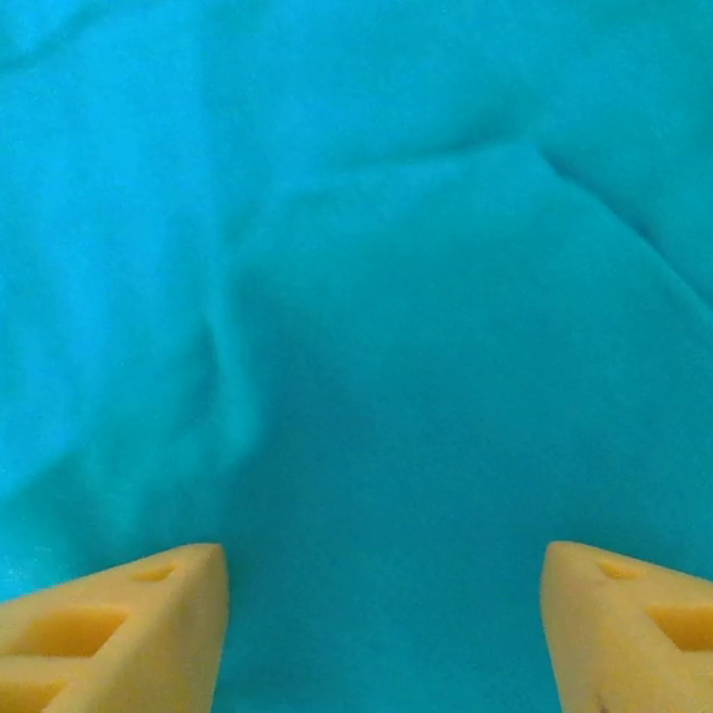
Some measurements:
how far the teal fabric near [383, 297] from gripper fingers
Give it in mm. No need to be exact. The teal fabric near [383, 297] is 48mm away.
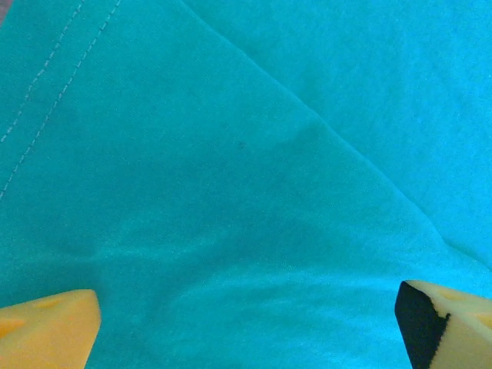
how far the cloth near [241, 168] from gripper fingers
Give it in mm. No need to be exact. The cloth near [241, 168] is 42mm away.
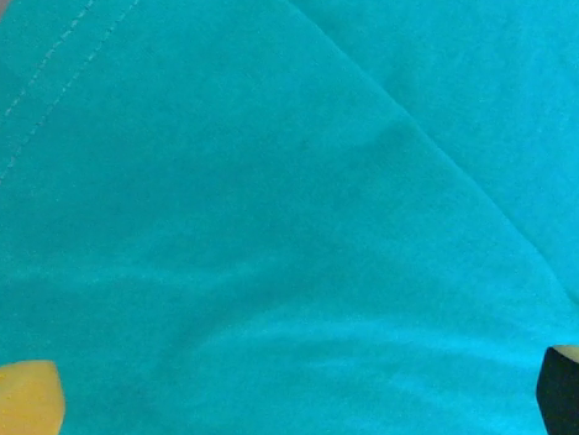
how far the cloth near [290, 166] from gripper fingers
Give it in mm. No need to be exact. The cloth near [290, 166] is 52mm away.
